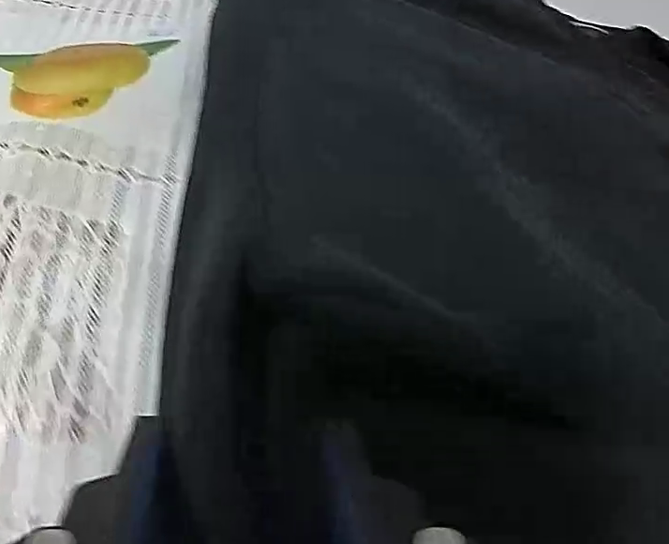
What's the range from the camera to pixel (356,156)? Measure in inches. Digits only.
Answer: 7.4
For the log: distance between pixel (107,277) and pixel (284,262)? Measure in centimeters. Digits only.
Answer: 5.5
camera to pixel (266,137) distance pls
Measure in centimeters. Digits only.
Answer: 18.2
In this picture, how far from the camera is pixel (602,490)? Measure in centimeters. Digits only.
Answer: 15.2
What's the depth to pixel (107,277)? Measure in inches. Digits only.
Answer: 6.3
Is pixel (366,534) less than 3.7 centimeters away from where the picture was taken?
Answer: nope
